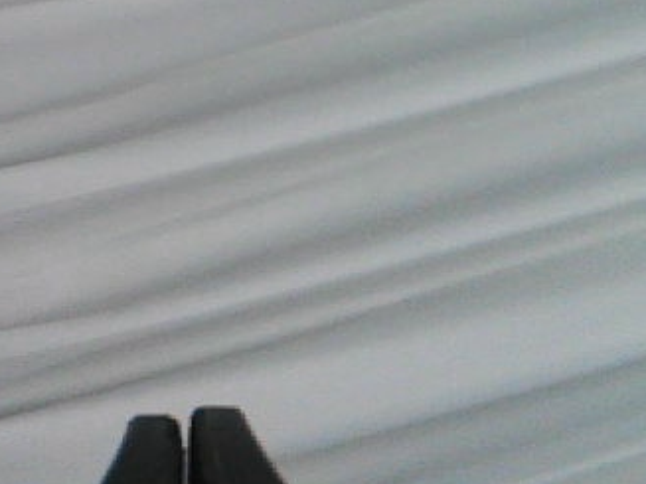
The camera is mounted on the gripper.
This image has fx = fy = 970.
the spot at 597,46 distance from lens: 89.9 cm
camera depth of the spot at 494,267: 92.2 cm
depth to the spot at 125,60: 73.0 cm
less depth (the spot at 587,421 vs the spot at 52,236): the spot at 52,236
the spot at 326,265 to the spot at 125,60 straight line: 25.7 cm
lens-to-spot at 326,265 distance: 86.1 cm
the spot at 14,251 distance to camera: 76.9 cm
